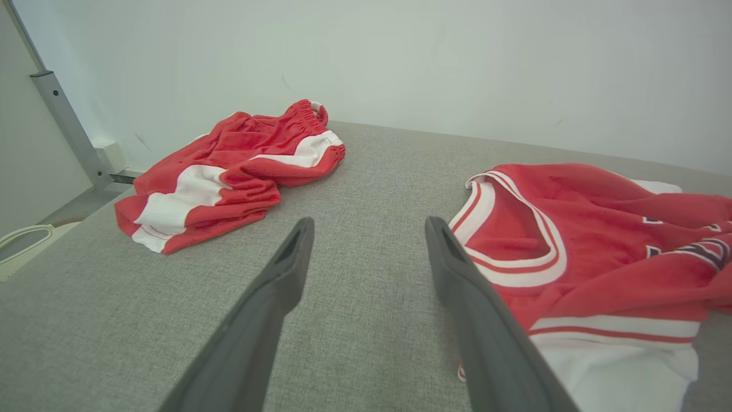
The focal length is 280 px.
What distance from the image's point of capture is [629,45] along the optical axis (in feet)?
1.51

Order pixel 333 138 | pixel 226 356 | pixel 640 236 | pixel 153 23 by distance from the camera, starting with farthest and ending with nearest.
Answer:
pixel 153 23 → pixel 333 138 → pixel 640 236 → pixel 226 356

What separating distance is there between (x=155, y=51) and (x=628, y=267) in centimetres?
90.4

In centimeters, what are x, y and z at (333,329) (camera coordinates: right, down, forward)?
(-2.1, 7.3, 17.9)

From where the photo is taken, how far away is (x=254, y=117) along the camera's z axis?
1.279 feet

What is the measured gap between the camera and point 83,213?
2.356 ft

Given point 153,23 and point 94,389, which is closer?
point 94,389

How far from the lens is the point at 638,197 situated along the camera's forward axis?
229mm

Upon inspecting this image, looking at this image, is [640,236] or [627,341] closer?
[627,341]

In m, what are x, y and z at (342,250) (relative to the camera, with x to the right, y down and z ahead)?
(-0.019, 0.027, 0.225)

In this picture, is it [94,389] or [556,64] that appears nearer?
[94,389]

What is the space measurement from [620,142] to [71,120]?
1302mm

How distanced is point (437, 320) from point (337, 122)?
378 millimetres

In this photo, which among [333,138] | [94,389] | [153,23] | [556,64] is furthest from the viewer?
[153,23]

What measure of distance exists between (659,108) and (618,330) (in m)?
0.62

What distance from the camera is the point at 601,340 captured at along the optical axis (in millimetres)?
153

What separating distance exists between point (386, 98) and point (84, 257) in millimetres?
548

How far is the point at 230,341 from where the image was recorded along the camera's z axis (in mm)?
62

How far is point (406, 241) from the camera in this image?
233mm

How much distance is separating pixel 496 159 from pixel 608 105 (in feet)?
1.23

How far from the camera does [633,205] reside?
0.22 meters

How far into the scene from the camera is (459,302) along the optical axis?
0.262 feet

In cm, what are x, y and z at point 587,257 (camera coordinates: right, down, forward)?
(16.0, 2.8, 19.5)
